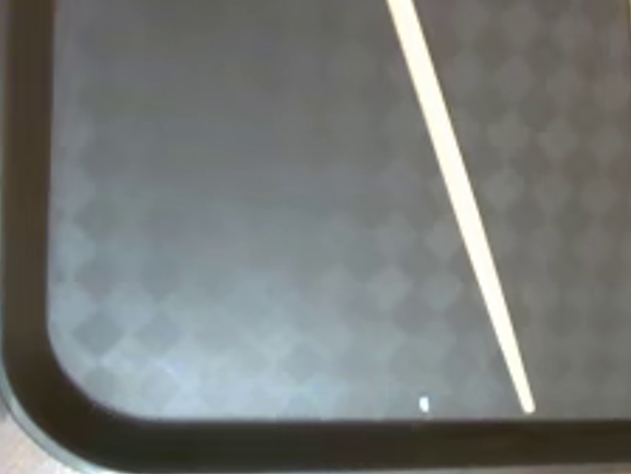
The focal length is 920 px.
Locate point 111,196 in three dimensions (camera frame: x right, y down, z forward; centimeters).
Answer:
(-5.8, -1.2, 28.2)

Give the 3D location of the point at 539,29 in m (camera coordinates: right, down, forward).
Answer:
(0.073, -0.067, 0.290)

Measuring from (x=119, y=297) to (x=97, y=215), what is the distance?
0.084ft

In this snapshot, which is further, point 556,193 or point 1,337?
point 556,193

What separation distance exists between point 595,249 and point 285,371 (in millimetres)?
113

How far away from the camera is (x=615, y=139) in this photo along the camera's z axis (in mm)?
302

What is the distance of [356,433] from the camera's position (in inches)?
12.15

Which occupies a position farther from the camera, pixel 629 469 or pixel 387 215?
pixel 629 469

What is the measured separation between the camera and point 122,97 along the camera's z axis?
0.906ft

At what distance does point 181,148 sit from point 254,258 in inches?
1.58

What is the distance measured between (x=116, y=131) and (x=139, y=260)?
0.128 feet

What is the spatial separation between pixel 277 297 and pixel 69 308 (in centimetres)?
6.1

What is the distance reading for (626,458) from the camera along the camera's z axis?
320 millimetres

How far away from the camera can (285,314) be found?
29.8cm

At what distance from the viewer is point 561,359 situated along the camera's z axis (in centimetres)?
31.5

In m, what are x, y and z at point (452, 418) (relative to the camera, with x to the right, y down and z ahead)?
(0.048, 0.063, 0.314)

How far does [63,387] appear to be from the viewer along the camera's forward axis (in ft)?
0.953

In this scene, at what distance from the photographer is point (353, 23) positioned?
28.1cm

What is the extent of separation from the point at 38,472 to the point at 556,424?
0.172m

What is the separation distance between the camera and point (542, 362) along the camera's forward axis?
1.032ft
